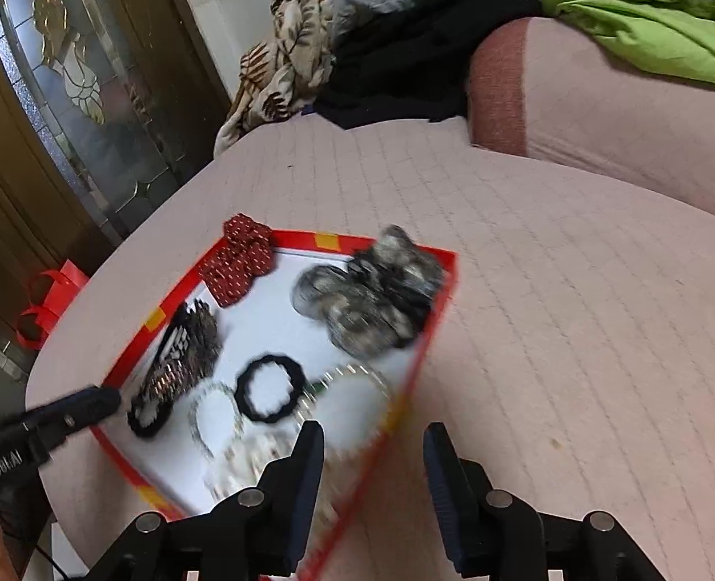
Between the red-rimmed white tray near [282, 327] and the spot at pixel [486, 104], the one closer to the camera is the red-rimmed white tray near [282, 327].
Relative to the camera, the spot at pixel [289, 407] sits at a depth of 0.224m.
The camera sees the spot at pixel [564, 199] at a depth of 0.335m.
Looking through the camera, the spot at pixel [522, 70] is about 0.380m away.
The camera sees the spot at pixel [656, 353] at a depth of 0.187m.
As for the spot at pixel [498, 377] and the spot at pixel [601, 499], the farther away is the spot at pixel [498, 377].
From the spot at pixel [656, 353] to the red-rimmed white tray near [282, 327] it is 0.299m.
